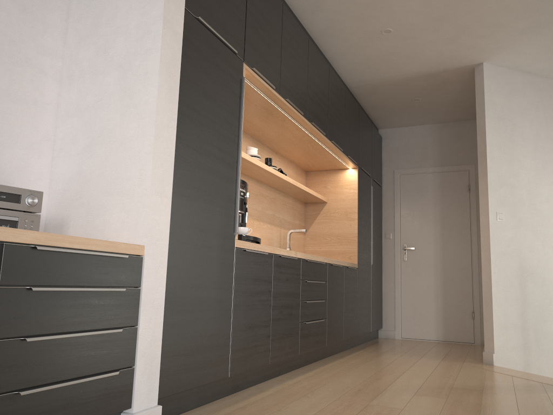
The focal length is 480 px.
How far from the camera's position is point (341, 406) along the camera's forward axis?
97.0 inches

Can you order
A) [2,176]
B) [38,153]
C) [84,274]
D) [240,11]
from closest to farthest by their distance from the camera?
[84,274] → [2,176] → [38,153] → [240,11]

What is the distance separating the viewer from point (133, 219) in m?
2.02

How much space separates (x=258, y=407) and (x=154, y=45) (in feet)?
5.89

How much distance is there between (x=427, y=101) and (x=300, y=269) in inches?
115

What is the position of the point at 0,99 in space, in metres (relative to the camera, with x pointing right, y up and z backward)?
(-1.18, 0.46, -2.05)

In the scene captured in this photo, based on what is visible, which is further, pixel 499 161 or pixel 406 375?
pixel 499 161

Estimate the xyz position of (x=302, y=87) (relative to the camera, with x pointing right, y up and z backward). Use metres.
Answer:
(0.20, 0.93, -3.71)

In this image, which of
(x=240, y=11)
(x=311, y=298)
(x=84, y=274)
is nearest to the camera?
(x=84, y=274)

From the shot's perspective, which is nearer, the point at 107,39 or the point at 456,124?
the point at 107,39

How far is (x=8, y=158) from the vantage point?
2077 millimetres

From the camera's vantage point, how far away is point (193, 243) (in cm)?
229

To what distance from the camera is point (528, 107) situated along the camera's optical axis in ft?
15.0

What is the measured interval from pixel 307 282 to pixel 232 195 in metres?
1.28

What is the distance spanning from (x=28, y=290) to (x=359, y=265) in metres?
3.96

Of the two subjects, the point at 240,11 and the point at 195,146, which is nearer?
the point at 195,146

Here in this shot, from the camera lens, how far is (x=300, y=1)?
3.58 m

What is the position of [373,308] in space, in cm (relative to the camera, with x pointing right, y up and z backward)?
(113, -117, -557)

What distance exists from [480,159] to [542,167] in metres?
0.67

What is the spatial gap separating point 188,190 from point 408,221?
433 cm

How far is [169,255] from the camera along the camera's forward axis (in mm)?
2111

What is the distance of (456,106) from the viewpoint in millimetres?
5520

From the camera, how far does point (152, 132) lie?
2049 millimetres
